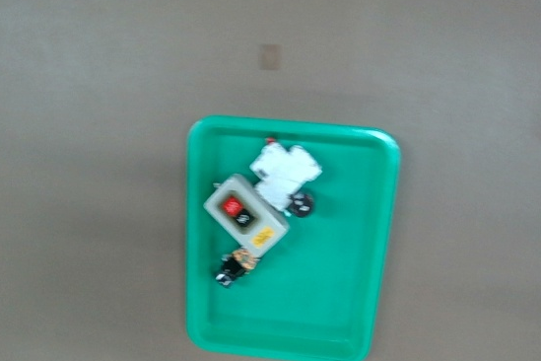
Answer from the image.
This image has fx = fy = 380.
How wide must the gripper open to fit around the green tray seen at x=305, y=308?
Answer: around 26.1 cm
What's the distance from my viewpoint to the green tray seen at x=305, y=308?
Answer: around 55.7 cm
